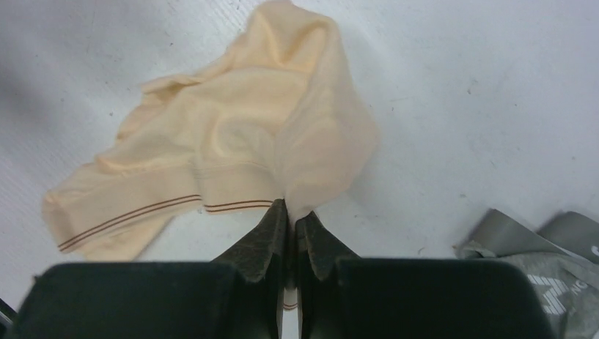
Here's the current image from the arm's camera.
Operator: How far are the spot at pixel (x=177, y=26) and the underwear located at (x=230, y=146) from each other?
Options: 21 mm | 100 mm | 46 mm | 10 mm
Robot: 100 mm
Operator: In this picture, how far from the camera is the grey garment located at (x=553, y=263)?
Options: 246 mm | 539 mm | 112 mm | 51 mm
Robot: 246 mm
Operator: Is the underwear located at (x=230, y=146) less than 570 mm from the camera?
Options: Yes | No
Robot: Yes
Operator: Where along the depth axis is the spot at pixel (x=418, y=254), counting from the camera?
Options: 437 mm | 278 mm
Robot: 278 mm
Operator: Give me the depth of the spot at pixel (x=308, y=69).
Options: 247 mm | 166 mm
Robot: 247 mm
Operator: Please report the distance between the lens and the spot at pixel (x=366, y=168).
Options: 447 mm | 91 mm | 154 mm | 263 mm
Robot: 263 mm
